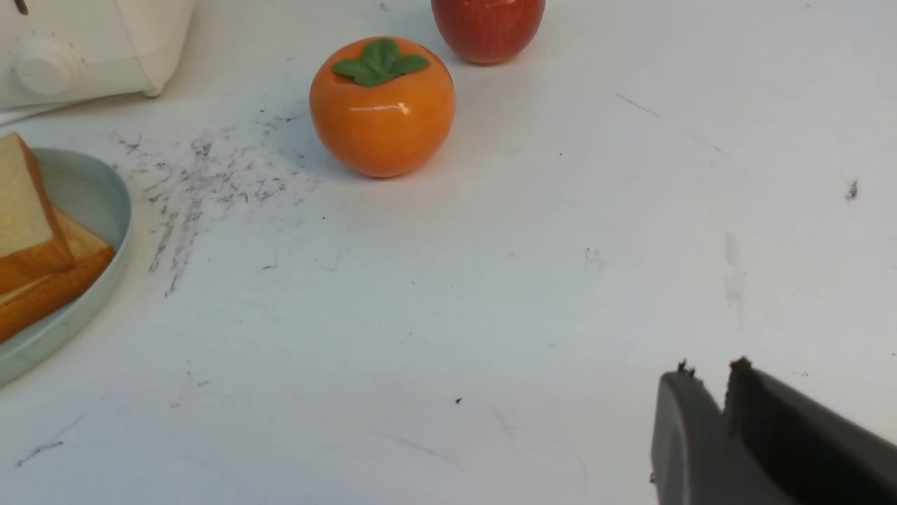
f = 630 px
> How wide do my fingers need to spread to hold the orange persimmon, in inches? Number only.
3.1
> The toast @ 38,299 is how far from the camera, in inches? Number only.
11.4
